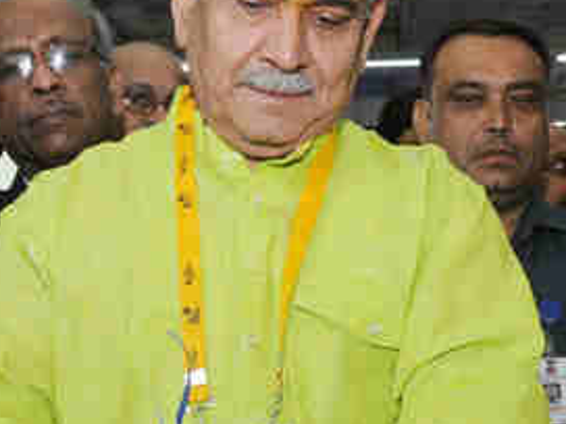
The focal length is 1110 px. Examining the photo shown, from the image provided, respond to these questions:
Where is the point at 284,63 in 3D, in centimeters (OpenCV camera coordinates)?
(0, -19, 144)

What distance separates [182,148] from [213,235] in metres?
0.15

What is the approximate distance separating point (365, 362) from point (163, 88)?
341cm

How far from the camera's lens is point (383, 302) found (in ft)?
4.51

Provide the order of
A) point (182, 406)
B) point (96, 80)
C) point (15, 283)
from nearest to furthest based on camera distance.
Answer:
point (182, 406), point (15, 283), point (96, 80)

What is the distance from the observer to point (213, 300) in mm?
1383

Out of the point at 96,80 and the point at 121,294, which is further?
the point at 96,80

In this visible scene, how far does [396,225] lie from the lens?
142 centimetres

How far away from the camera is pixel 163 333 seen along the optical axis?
137cm

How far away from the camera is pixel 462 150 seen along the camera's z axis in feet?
9.97

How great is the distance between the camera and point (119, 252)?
4.61 ft

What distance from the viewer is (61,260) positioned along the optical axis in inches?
55.5

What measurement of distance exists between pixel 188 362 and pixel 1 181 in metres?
4.43

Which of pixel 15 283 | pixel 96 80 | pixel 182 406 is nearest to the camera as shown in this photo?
pixel 182 406

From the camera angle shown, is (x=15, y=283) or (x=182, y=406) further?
(x=15, y=283)

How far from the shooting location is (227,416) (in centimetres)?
134

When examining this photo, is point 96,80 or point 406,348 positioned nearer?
point 406,348

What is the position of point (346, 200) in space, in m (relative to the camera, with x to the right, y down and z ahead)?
(0.08, -0.01, 1.45)

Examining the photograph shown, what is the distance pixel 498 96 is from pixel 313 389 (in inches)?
74.1

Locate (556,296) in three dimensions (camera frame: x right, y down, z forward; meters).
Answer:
(0.68, 0.21, 2.75)

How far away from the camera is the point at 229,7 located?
146 centimetres

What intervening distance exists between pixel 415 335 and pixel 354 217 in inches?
6.9

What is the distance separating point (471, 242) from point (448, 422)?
0.88ft
